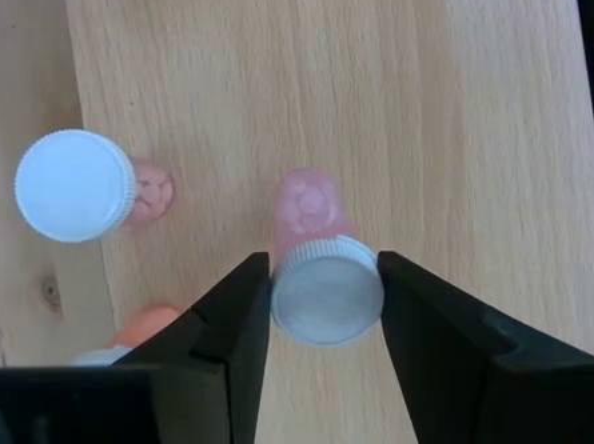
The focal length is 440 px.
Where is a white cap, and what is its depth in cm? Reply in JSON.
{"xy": [76, 191], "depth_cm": 10.1}
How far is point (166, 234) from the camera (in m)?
0.16
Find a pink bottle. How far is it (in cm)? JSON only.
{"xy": [329, 288], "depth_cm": 9.8}
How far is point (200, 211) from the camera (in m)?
0.16
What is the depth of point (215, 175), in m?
0.16
